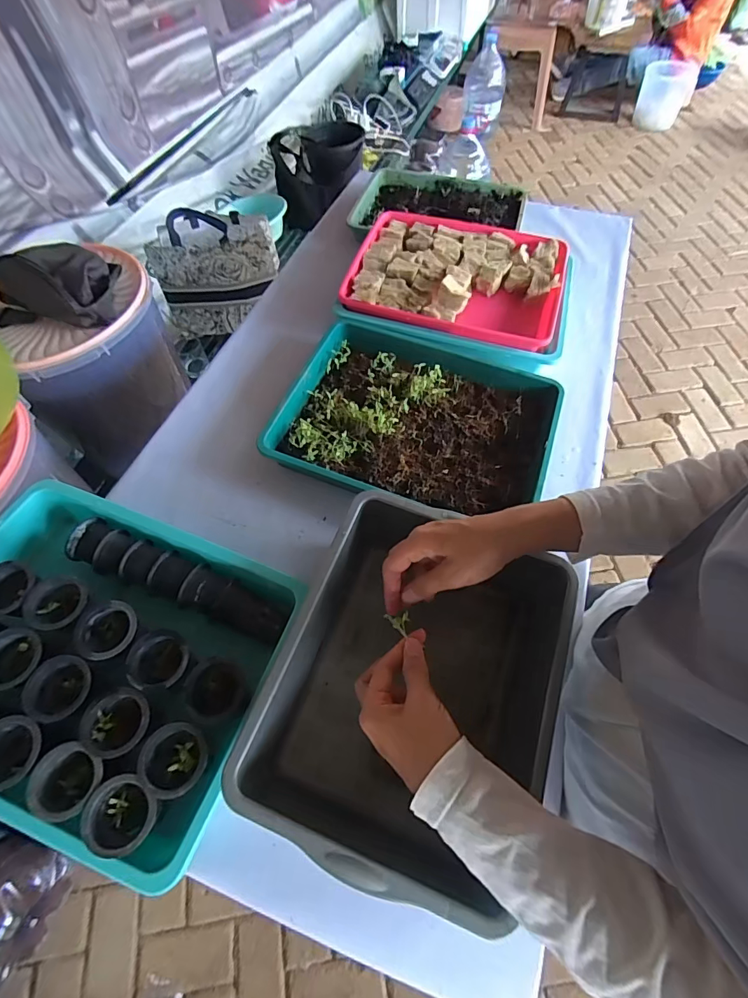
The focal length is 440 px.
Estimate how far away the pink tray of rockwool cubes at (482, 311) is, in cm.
69.6
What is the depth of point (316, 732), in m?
0.361
